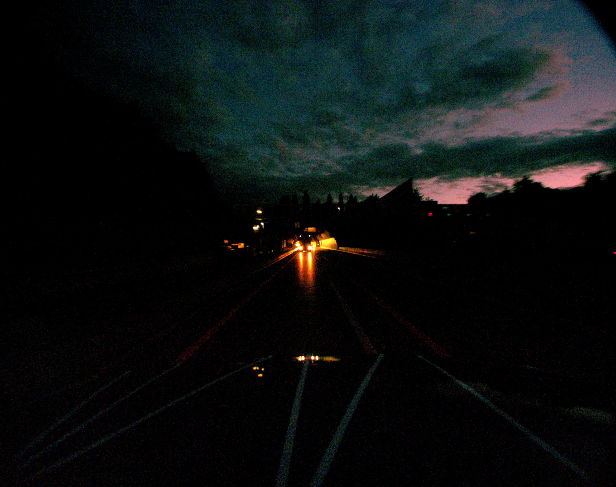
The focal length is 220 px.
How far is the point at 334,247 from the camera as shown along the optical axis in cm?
5202

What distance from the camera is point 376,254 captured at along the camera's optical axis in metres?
20.1

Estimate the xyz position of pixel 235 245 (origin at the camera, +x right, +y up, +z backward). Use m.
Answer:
(-7.06, 0.08, -20.65)

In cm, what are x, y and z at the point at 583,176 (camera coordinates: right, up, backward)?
(4589, 1161, -3617)

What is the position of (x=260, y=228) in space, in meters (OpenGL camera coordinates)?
(-10.08, 3.66, -44.97)

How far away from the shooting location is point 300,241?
4529 centimetres

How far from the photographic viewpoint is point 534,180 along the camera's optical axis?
4646 cm

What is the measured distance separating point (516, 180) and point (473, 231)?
49.6 m

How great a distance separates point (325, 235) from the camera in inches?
2643

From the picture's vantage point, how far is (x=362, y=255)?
24.8 meters

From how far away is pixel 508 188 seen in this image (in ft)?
159

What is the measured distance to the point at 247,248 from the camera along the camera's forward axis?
1063 inches

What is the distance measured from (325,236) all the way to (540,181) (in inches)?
2008

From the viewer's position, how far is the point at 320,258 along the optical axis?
23942 mm

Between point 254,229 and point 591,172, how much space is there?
6398 cm
